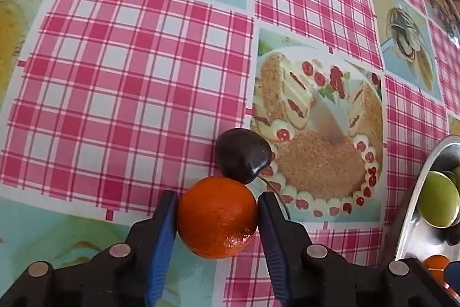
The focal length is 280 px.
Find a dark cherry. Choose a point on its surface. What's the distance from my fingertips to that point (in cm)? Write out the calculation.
Where the fingertips would meet: at (214, 197), depth ≈ 13.1 cm
Dark cherry: at (243, 160), depth ≈ 12.3 cm
Ahead = object depth - fingertip depth = 12.3 - 13.1 = -0.8 cm
Right of the fingertips ≈ 1.3 cm
Down from the fingertips ≈ -1.9 cm
Straight-line distance = √(ahead² + right² + down²) = √((-0.8)² + 1.3² + (-1.9)²) = 2.4 cm
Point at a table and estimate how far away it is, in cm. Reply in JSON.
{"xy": [129, 60], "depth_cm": 13.5}
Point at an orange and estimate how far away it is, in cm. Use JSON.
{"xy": [218, 217], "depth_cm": 10.2}
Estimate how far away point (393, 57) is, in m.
0.21
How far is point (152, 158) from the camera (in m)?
0.13
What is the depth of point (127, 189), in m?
0.12
